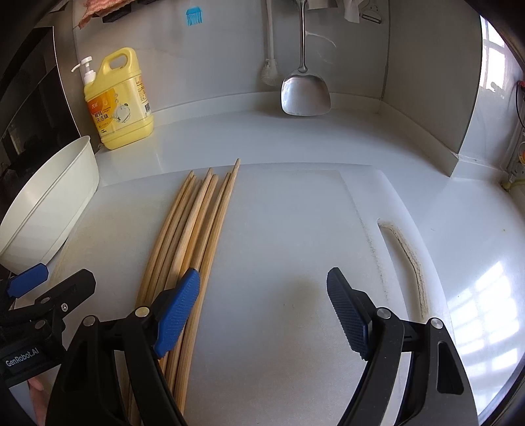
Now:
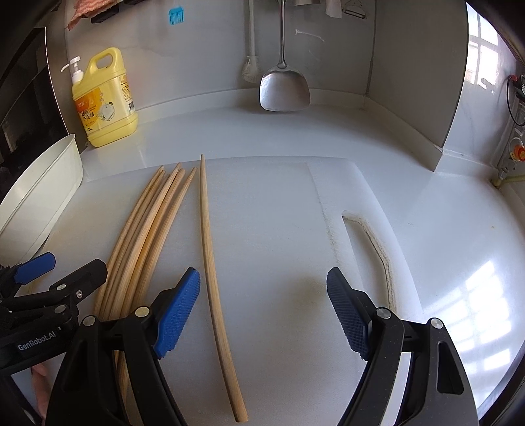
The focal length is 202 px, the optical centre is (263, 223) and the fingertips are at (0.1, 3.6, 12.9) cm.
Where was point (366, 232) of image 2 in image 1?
[397, 239]
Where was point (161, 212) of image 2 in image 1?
[200, 218]
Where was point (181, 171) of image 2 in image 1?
[214, 177]
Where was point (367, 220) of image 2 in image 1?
[399, 227]
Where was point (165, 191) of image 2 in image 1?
[201, 197]
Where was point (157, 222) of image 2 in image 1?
[197, 228]
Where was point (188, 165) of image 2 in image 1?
[221, 170]
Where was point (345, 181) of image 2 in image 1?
[375, 189]
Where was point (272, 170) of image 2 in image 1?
[306, 178]
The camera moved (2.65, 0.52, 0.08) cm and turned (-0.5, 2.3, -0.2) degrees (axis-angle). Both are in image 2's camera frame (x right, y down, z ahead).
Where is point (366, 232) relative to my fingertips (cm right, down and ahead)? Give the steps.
Match in image 1: (397, 239)
Lens distortion: too large to triangulate
Depth by eye ≈ 14.8 cm
Right of the camera ≈ 8.2 cm
Down from the camera ≈ 0.7 cm
Offset = (right, down, depth) - fingertips = (8.2, 0.7, 14.8) - (0.1, 3.6, 12.9) = (8.1, -2.9, 1.9) cm
Is that point where the fingertips would close? no
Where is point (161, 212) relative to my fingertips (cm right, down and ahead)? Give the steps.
Match in image 1: (200, 218)
Lens distortion: too large to triangulate
Depth by eye ≈ 15.3 cm
Right of the camera ≈ -8.5 cm
Down from the camera ≈ -1.0 cm
Offset = (right, down, depth) - fingertips = (-8.5, -1.0, 15.3) - (0.1, 3.6, 12.9) = (-8.6, -4.6, 2.4) cm
Is that point where the fingertips would close? no
